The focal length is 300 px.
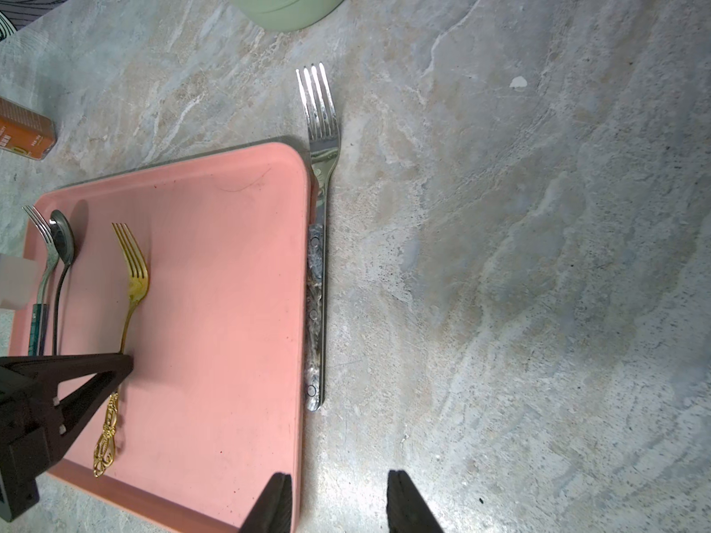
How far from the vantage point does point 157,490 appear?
0.832 ft

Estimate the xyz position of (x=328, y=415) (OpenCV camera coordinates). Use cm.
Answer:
(-1.9, 9.5, 20.5)

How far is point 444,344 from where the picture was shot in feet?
0.60

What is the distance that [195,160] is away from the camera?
23.3cm

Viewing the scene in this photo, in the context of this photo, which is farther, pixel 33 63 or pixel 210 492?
pixel 33 63

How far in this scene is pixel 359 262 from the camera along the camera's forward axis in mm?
197

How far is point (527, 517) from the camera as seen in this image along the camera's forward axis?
0.561 ft

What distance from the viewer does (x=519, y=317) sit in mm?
170

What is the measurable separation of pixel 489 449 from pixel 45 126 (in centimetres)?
54.2

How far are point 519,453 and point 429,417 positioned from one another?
0.05m

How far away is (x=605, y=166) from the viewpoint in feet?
0.52

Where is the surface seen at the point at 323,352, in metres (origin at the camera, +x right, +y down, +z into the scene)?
(-0.022, 0.054, 0.202)

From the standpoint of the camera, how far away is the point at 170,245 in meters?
0.24

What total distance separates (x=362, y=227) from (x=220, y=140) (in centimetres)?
14.8

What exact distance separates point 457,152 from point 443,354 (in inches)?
4.36

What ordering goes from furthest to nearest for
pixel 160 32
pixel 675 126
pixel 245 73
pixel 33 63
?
pixel 33 63 > pixel 160 32 > pixel 245 73 > pixel 675 126

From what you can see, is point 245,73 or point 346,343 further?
point 245,73

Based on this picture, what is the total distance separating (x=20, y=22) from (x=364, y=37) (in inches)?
22.69

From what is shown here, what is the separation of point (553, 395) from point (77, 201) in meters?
0.44

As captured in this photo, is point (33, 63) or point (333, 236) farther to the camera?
point (33, 63)

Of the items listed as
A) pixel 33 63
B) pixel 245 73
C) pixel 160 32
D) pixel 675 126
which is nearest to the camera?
pixel 675 126

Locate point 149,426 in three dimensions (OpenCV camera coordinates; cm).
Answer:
(-18.6, 13.4, 25.5)

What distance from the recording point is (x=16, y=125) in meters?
0.31
